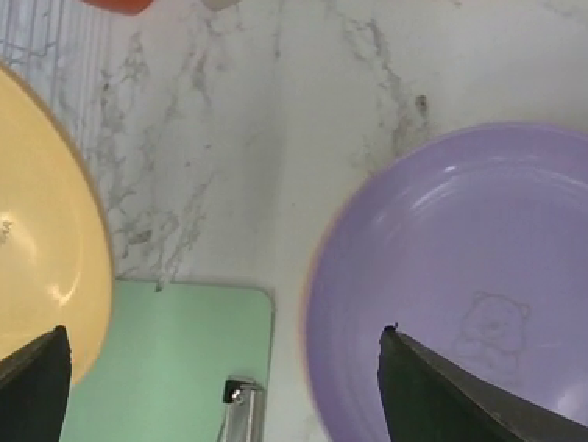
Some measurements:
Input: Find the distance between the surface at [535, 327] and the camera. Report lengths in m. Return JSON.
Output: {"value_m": 0.319}
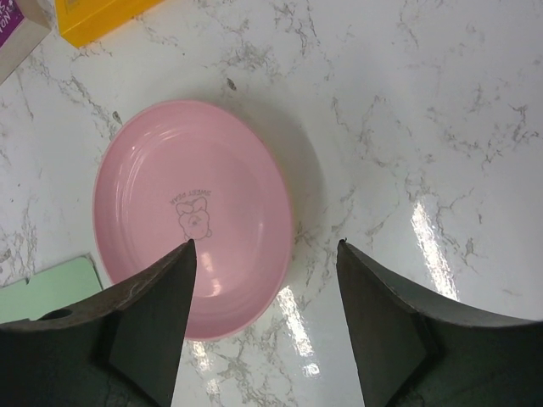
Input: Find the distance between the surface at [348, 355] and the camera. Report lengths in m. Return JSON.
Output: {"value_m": 0.272}
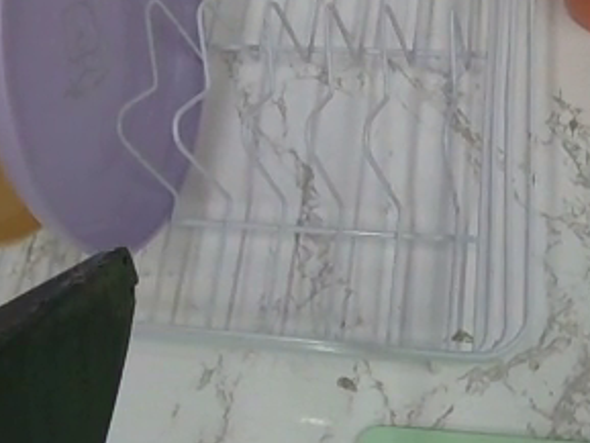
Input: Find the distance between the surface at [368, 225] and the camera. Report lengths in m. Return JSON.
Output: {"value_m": 0.438}
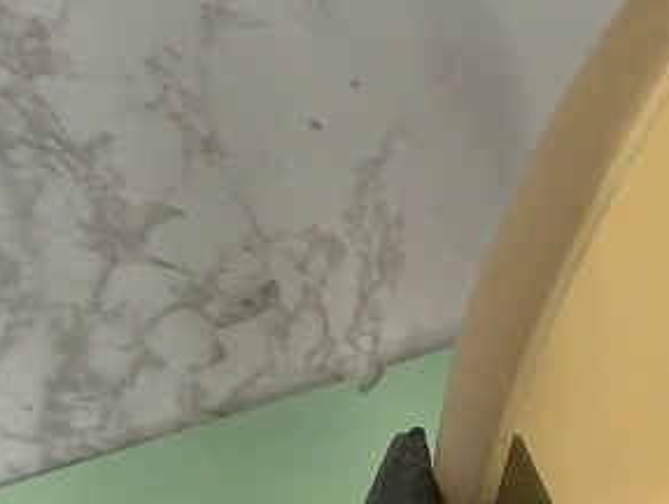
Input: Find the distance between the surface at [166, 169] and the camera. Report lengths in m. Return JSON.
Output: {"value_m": 0.336}
